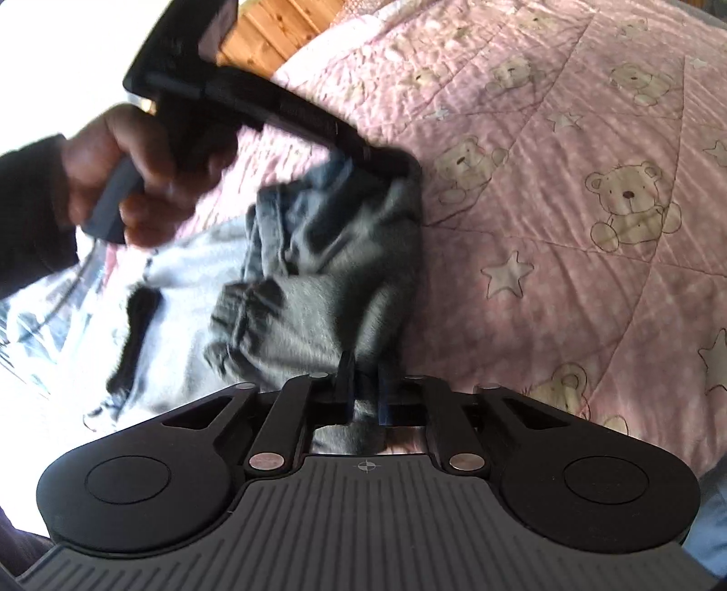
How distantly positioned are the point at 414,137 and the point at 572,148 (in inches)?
5.67

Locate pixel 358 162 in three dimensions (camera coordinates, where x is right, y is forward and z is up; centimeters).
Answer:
(-0.8, 19.5, 8.3)

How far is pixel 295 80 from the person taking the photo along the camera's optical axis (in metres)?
0.577

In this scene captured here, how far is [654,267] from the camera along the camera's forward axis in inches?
4.71

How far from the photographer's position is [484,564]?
0.035 metres

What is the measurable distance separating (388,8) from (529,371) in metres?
0.697

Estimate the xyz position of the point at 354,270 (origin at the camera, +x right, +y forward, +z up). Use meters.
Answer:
(-0.009, 0.166, 0.014)

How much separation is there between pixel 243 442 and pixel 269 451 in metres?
0.015

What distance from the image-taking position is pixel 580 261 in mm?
145

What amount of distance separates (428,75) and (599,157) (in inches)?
10.21

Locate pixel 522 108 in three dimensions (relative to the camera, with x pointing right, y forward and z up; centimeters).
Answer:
(12.1, 22.3, 15.3)

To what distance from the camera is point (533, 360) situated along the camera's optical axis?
0.138 m

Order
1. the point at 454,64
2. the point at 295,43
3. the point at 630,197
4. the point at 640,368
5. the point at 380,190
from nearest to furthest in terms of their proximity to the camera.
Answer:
the point at 640,368 → the point at 630,197 → the point at 380,190 → the point at 454,64 → the point at 295,43

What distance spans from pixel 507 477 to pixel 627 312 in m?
0.116

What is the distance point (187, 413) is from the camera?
7.3 cm

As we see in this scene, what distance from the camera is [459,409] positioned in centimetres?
7.9

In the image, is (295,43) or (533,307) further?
(295,43)

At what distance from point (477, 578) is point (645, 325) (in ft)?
0.442

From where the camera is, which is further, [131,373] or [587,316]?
[131,373]

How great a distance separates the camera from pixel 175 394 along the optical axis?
287mm

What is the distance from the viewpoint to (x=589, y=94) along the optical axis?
7.50 inches

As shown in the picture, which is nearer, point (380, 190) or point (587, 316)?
point (587, 316)

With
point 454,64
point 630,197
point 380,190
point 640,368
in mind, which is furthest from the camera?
point 454,64
